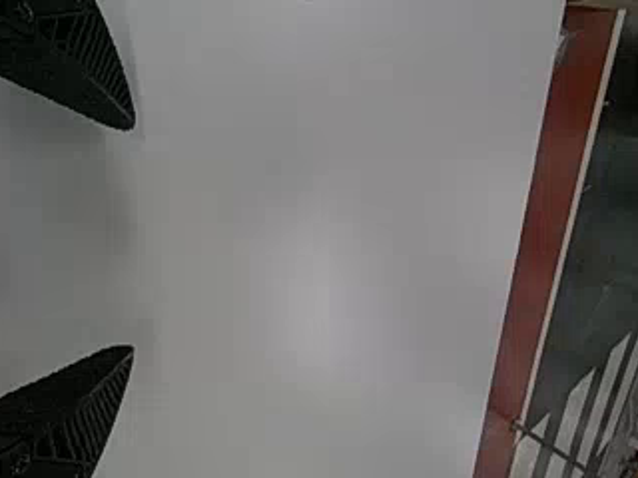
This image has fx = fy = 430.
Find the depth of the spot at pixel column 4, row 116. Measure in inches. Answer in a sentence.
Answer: In this image, the depth of the spot at pixel column 4, row 116 is roughly 6.2 inches.
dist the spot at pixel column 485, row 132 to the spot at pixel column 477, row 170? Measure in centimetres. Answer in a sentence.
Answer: The distance from the spot at pixel column 485, row 132 to the spot at pixel column 477, row 170 is 3.2 centimetres.
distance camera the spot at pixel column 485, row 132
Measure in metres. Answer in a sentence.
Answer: The spot at pixel column 485, row 132 is at a depth of 0.363 metres.
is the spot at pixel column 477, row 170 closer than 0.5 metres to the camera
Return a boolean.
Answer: True
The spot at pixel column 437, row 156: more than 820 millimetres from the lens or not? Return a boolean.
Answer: False
